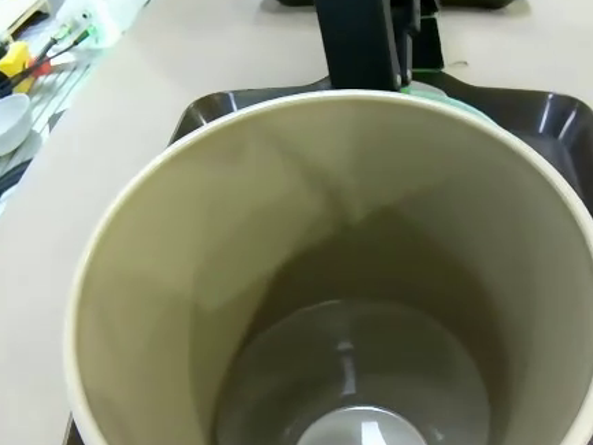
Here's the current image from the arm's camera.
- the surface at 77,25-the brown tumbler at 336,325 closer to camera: The brown tumbler at 336,325.
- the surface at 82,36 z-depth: 766 mm.
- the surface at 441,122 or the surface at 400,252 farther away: The surface at 400,252.
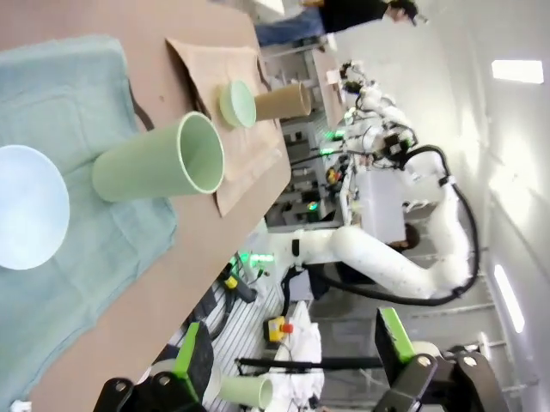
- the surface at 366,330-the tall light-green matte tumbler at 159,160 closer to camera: The tall light-green matte tumbler at 159,160.
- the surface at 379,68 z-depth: 4598 mm.
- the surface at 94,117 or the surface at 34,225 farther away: The surface at 94,117.
